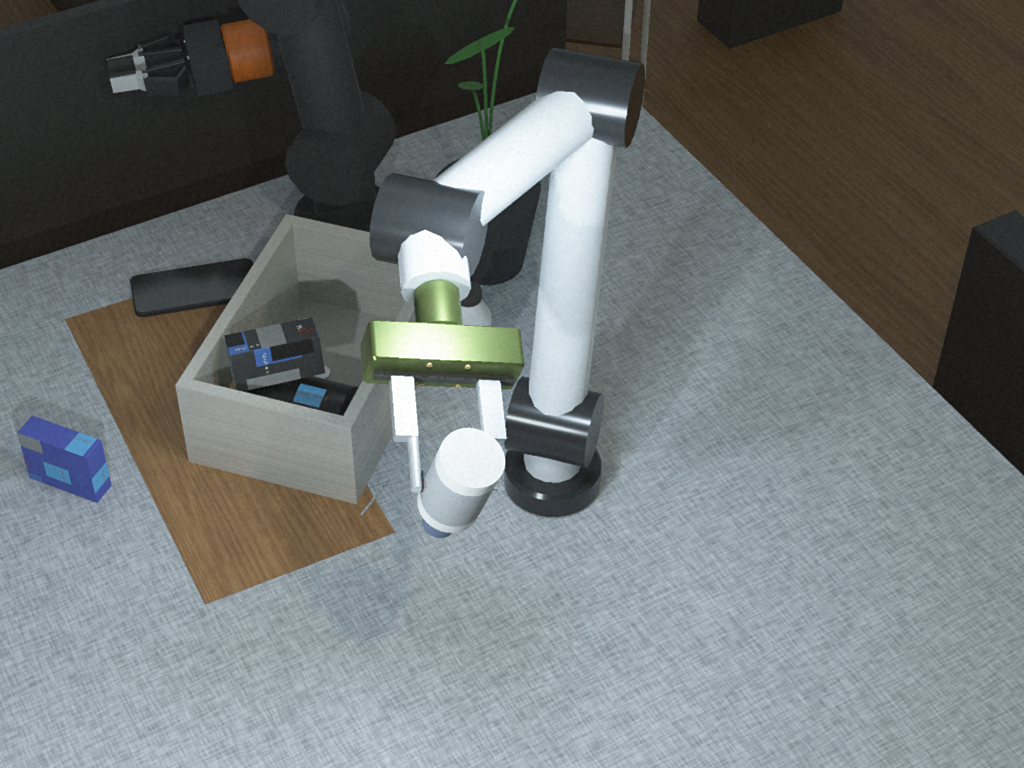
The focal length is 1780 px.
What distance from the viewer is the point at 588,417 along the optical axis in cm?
184.3

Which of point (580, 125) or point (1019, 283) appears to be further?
point (1019, 283)

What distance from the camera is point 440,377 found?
5.049 ft

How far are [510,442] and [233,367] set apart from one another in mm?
309

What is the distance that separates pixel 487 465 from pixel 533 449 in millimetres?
429

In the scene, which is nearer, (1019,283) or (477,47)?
(477,47)

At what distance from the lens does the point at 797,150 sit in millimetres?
3719

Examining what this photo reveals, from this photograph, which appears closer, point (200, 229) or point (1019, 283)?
point (200, 229)

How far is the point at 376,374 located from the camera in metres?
1.52

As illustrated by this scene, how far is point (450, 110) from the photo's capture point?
2.58m

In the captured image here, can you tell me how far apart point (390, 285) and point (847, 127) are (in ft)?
6.34

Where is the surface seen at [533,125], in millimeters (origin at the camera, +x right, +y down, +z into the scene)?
(20, -239, 1644)

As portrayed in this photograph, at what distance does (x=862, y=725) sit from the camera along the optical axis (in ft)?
5.69

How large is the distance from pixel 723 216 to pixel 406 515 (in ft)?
2.10

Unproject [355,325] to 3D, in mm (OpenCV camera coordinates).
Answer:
(-187, -70, 2127)

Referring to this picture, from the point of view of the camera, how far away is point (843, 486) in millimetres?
1956

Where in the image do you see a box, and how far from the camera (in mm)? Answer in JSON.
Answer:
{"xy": [64, 459], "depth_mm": 1898}

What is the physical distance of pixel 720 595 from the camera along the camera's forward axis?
1.85 m
